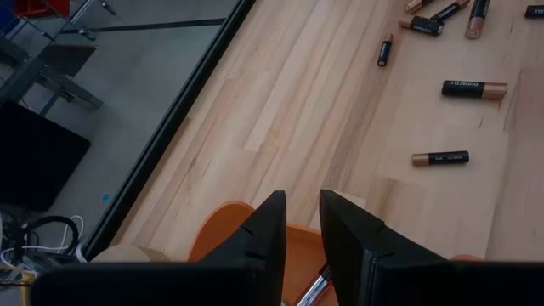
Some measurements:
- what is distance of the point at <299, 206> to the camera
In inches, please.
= 11
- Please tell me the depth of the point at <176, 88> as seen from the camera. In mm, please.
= 2002
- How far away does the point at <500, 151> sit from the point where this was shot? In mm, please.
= 226
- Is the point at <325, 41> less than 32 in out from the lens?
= yes
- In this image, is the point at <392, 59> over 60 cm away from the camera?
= no
